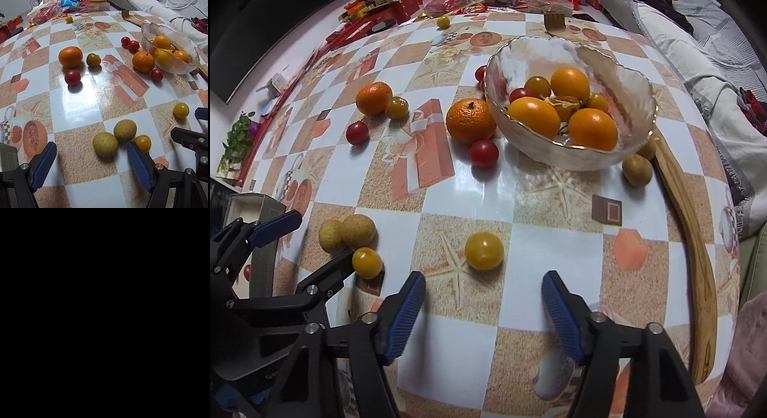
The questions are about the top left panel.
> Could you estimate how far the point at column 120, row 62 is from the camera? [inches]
7.4 inches.
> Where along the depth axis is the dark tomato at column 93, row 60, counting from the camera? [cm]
16.7 centimeters.
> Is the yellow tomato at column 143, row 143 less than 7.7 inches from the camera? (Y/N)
Y.
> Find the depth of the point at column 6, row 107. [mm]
145 millimeters.
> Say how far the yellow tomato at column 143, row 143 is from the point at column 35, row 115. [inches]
5.6 inches.
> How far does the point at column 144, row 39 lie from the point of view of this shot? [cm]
16.3 centimeters.
